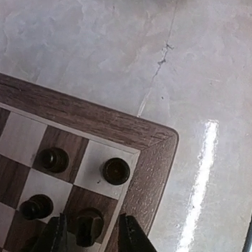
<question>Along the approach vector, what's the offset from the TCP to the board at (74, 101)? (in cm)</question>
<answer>8.9 cm</answer>
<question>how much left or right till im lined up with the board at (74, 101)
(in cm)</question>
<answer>1.1 cm left</answer>
